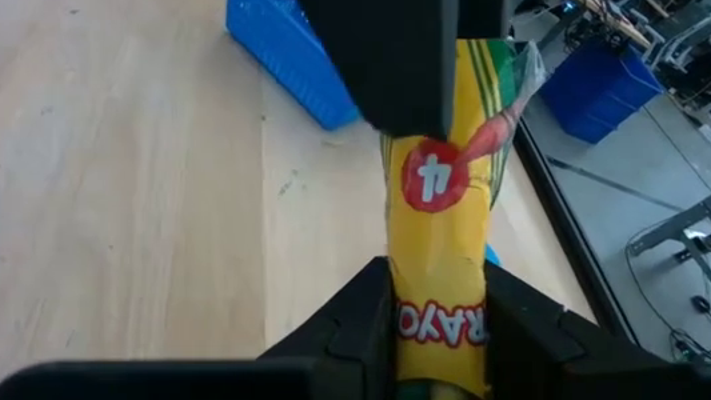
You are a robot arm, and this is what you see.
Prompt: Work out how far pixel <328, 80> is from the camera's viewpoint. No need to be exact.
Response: About 31 centimeters from the camera.

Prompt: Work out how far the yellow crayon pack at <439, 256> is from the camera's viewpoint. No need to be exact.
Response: About 8 centimeters from the camera.

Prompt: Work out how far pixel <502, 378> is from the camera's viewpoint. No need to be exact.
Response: About 8 centimeters from the camera.

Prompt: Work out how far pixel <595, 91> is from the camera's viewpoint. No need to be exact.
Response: About 286 centimeters from the camera.

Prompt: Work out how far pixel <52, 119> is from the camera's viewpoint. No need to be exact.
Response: About 24 centimeters from the camera.

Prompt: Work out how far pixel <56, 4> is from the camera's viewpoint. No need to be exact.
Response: About 29 centimeters from the camera.

